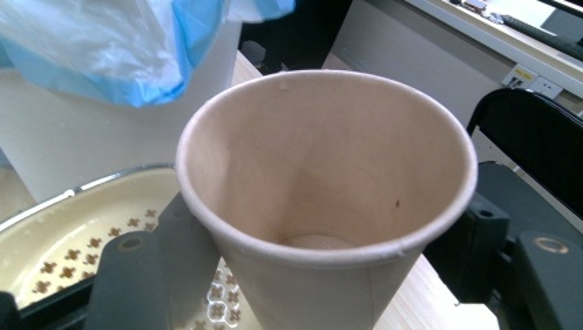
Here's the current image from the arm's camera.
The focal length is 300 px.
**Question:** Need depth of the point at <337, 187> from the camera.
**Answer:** The point at <337, 187> sits about 0.139 m away.

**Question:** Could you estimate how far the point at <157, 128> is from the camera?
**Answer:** Maybe 0.225 m.

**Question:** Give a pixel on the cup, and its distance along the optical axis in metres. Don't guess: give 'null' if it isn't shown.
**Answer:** <326, 200>, 0.148 m

